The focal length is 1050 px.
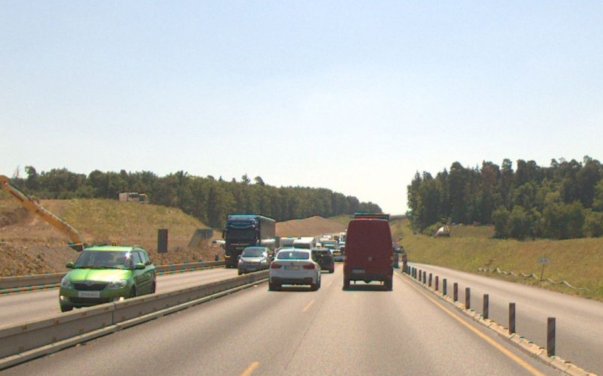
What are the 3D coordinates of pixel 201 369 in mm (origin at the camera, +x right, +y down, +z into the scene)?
(-1286, 2221, 13542)

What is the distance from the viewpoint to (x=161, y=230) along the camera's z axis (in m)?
70.7

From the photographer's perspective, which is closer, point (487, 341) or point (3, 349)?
point (3, 349)

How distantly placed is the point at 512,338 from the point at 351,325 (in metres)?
4.18

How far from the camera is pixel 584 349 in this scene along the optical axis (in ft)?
53.3

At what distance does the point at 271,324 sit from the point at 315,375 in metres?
8.65

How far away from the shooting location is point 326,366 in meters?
13.8

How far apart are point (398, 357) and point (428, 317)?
29.9 ft

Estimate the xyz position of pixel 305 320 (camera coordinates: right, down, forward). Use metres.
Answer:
(0.09, 2.74, 22.62)

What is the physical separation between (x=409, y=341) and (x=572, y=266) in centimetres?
4488

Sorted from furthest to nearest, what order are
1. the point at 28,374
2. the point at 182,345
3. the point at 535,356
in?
the point at 182,345 > the point at 535,356 > the point at 28,374

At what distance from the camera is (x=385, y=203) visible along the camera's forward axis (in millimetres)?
78301

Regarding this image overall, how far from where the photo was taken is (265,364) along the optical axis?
46.3 ft

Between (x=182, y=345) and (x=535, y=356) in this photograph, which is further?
(x=182, y=345)

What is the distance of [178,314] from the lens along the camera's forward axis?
24544 millimetres

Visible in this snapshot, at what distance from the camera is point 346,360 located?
47.8 ft

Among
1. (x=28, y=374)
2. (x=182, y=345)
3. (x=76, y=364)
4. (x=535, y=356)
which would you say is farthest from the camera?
(x=182, y=345)

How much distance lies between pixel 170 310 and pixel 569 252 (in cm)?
4632

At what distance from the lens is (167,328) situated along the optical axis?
804 inches

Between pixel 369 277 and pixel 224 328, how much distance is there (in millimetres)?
20079

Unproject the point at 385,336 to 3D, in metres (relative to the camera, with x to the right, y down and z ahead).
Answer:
(1.50, 2.54, 18.71)

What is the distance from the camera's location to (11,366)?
1336 centimetres

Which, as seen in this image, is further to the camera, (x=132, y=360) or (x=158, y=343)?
(x=158, y=343)
